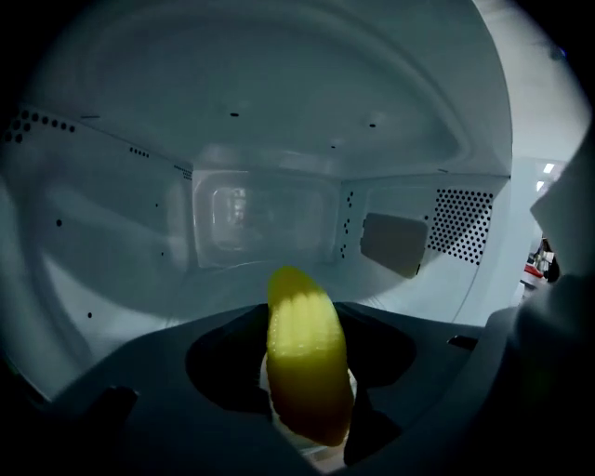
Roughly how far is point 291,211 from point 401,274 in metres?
0.198

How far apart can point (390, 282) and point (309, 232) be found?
16.5 centimetres

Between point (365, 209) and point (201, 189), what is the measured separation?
271 mm

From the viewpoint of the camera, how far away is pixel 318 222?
27.2 centimetres

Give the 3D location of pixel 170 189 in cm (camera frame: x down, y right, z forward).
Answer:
(-6.5, -17.2, 14.6)

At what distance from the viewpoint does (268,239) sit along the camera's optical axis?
0.826ft

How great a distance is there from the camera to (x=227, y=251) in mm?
232

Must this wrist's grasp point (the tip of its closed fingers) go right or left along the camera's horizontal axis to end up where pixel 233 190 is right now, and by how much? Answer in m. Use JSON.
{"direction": "left", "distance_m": 0.114}

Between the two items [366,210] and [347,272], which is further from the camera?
[347,272]

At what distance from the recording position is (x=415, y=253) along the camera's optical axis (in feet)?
0.445

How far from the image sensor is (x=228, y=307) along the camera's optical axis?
14.4cm

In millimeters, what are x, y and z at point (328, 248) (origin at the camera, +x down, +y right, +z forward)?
(24, 65, 293)

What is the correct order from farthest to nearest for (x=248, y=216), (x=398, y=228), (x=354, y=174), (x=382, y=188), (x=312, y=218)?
(x=312, y=218) → (x=248, y=216) → (x=354, y=174) → (x=382, y=188) → (x=398, y=228)

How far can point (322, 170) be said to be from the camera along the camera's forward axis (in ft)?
0.686

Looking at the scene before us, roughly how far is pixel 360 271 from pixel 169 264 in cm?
29.2

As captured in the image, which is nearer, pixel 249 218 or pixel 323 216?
pixel 249 218

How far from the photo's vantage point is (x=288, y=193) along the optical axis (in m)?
0.242

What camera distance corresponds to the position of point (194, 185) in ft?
0.627

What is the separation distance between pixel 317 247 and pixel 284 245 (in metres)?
0.070

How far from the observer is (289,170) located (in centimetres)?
21.6

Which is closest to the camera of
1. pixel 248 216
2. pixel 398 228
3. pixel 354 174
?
pixel 398 228

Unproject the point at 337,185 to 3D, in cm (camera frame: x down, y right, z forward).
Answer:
(-10.1, 7.7, 25.8)

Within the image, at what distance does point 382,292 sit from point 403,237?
83mm

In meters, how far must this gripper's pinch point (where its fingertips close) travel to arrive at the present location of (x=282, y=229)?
0.165

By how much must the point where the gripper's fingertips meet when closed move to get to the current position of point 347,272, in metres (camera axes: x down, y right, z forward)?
(0.013, 0.083, 0.139)

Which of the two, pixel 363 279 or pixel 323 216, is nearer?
pixel 363 279
